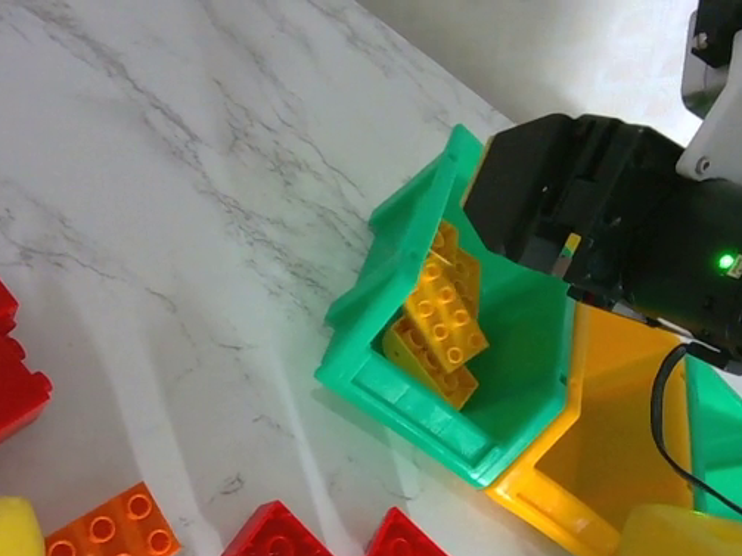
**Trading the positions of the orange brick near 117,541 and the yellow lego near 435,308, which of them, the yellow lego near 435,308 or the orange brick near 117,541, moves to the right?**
the orange brick

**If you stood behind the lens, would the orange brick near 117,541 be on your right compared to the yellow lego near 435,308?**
no

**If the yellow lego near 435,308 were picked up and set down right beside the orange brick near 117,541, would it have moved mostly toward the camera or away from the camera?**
toward the camera

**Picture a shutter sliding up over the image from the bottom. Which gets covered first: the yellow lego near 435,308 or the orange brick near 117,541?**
the orange brick

